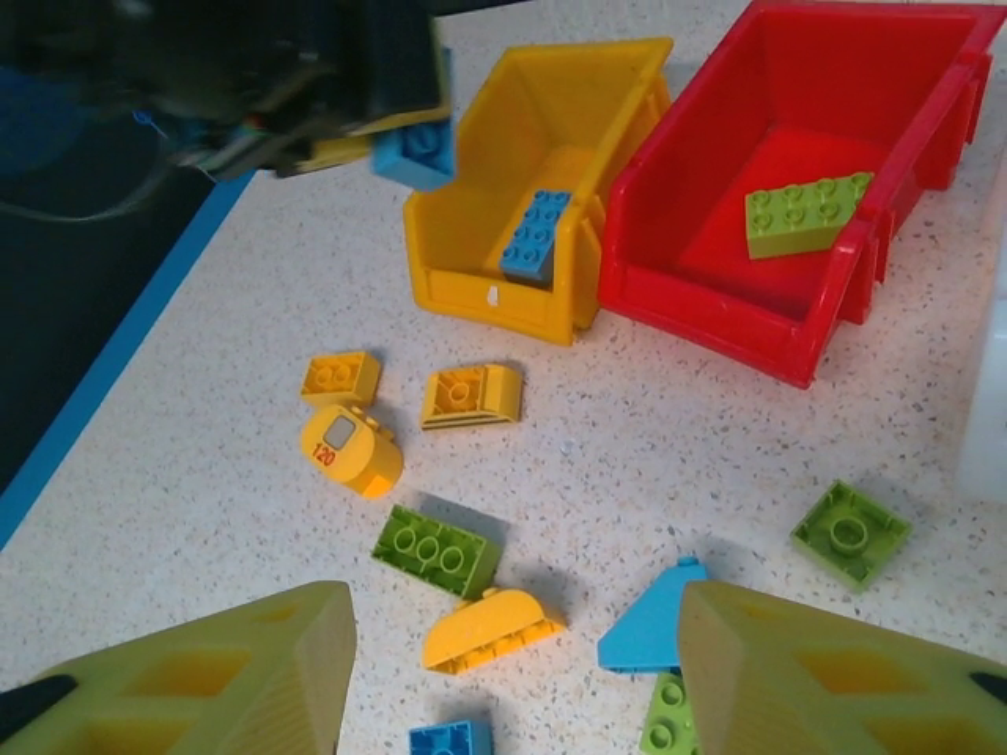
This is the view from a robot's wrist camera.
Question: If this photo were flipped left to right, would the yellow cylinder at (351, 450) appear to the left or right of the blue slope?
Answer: Right

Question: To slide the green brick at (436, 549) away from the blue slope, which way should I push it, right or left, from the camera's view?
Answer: Left

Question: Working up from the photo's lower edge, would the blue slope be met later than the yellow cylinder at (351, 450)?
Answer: No

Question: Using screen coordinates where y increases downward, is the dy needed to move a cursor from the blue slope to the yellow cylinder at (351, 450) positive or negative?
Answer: Negative

